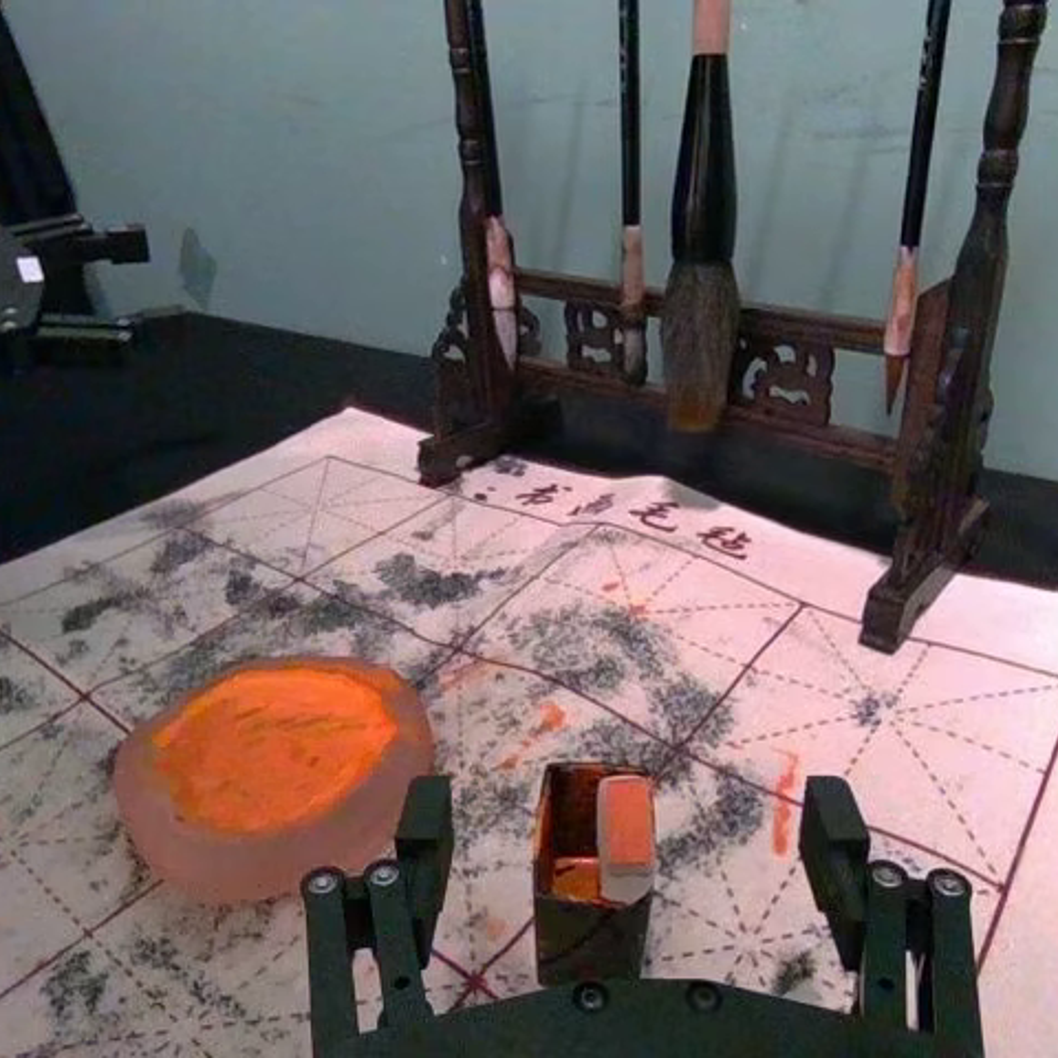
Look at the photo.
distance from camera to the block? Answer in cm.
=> The block sits about 18.0 cm away.
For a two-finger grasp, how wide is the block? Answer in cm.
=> Probably around 1.2 cm.
